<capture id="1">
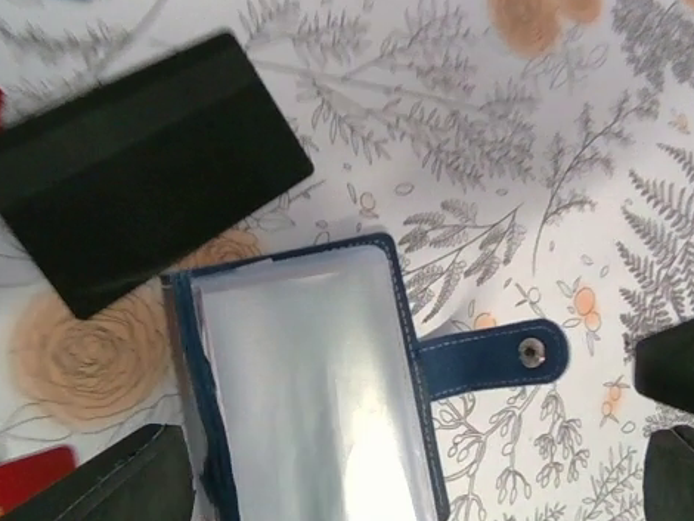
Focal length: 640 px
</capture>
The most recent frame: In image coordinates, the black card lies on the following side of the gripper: left.
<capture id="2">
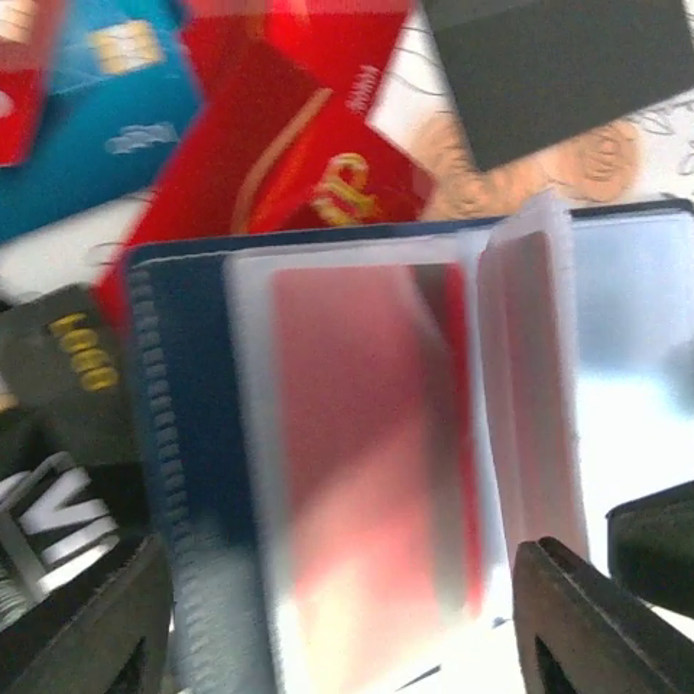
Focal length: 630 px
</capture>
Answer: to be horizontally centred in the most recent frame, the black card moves left.
